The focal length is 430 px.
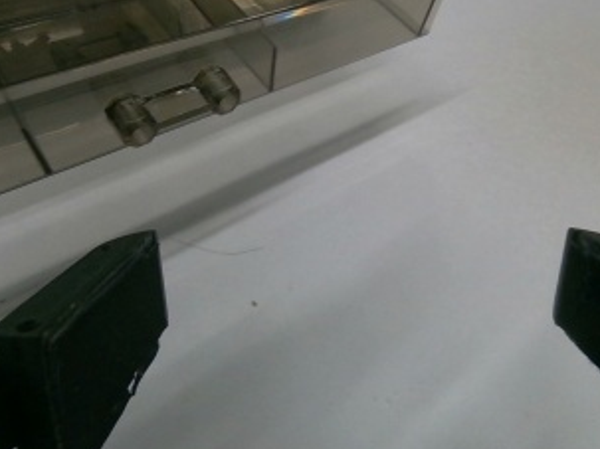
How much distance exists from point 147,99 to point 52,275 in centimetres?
6.8

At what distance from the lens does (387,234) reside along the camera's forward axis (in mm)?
160

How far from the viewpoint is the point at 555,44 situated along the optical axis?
0.24 m

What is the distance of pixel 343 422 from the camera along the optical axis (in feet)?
0.40

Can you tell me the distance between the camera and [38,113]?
104mm

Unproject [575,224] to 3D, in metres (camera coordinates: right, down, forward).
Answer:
(0.112, 0.000, 0.170)

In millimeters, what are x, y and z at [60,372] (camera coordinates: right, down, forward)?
(-33, 21, 61)

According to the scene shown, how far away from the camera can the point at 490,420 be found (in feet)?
0.41

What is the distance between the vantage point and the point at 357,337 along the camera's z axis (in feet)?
0.45

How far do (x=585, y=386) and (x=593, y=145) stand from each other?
0.394ft

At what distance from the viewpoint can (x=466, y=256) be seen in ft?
0.52

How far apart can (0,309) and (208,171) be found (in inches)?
3.19

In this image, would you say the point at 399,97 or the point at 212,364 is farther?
the point at 399,97

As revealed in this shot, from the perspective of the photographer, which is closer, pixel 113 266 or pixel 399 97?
pixel 113 266

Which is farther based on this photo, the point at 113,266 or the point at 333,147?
the point at 333,147

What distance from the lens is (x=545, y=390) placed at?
0.435ft
